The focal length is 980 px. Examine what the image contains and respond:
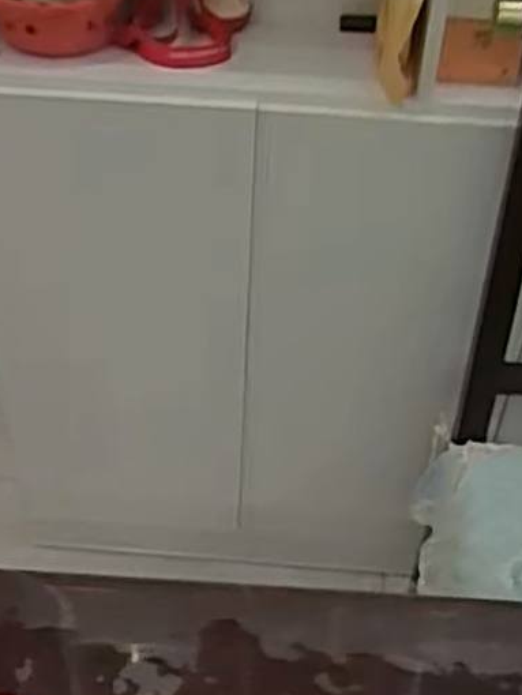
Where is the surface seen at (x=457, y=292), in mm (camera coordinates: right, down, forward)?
(267, -73, 1360)

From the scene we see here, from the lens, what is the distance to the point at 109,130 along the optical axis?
1.211m

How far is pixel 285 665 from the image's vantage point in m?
0.632

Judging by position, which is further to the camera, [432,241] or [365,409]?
[365,409]

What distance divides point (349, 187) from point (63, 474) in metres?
0.718

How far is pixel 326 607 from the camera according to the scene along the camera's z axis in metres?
0.661

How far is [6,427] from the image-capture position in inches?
67.85

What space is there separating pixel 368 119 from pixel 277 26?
20.5cm

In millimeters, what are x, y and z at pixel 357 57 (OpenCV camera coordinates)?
(111, -329, 1183)

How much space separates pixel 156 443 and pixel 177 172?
20.13 inches

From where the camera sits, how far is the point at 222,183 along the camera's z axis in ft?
4.187

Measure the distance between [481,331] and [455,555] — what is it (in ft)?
0.941

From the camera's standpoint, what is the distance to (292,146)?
47.66 inches

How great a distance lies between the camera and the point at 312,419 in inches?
60.48

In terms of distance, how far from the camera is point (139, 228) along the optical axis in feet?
4.451

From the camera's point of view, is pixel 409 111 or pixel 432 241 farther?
pixel 432 241

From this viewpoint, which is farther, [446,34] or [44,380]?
[44,380]

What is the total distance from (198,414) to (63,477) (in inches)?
10.55

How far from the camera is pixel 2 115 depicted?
1.213m

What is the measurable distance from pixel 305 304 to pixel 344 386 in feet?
0.520

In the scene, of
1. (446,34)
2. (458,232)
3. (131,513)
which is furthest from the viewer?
(131,513)

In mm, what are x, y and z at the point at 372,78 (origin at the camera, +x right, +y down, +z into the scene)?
(126, -301, 1161)

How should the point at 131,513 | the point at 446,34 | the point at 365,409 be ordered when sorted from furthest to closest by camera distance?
the point at 131,513 > the point at 365,409 > the point at 446,34
